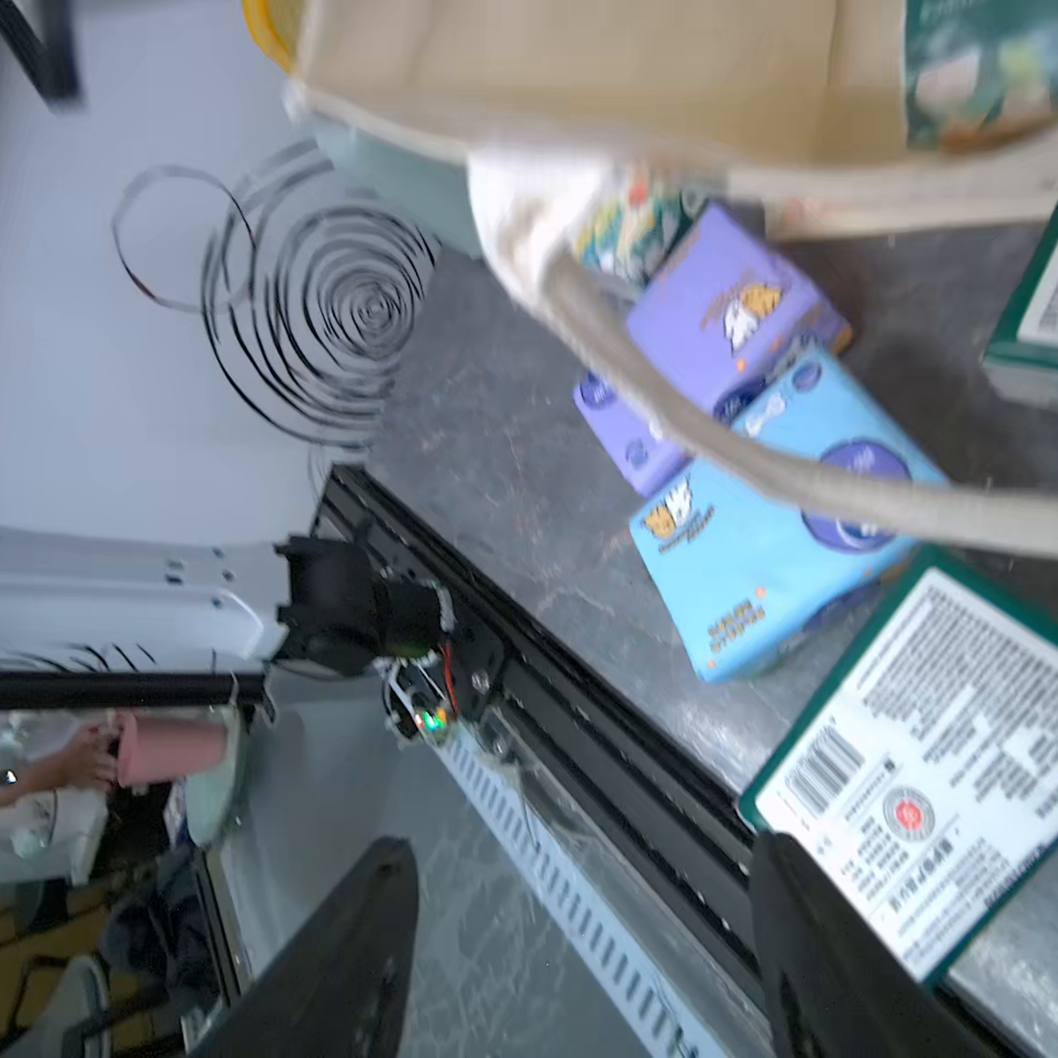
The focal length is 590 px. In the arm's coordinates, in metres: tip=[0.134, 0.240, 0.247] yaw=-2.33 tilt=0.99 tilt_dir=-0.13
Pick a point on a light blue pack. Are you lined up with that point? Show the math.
Light blue pack: pixel (760, 570)
Spot straight below the gripper: (908, 778)
Offset right in the picture ≈ -0.052 m
Offset up in the picture ≈ 0.083 m
Picture right, in the arm's axes = (cos(yaw), sin(yaw)) = (cos(-2.33), sin(-2.33)) = (-0.688, -0.725)
Picture up, in the arm's axes = (-sin(yaw), cos(yaw)) = (0.725, -0.688)
Move = offset right × picture right + offset up × picture up = -0.052 × (-0.688, -0.725) + 0.083 × (0.725, -0.688) = (0.096, -0.019) m
Goal = tip + move = (0.134, 0.240) + (0.096, -0.019) = (0.230, 0.221) m
Distance to move = √(0.096² + (-0.019)²) = 0.098 m
Lined up (within 0.02 m)? 0.098 ≥ 0.02, so no
